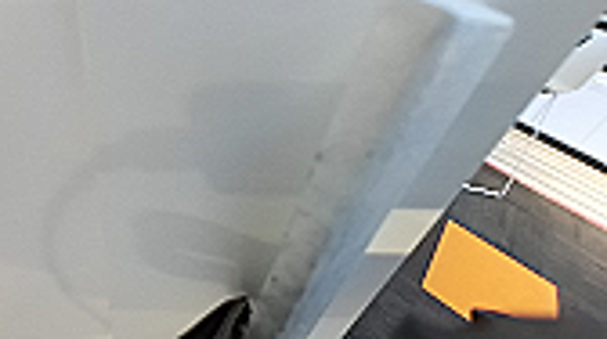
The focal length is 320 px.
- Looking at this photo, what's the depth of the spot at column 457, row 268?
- 1.62 m.
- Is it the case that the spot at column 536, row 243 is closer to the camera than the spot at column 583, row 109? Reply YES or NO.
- YES.
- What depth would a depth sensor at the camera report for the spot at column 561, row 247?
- 2.11 m.
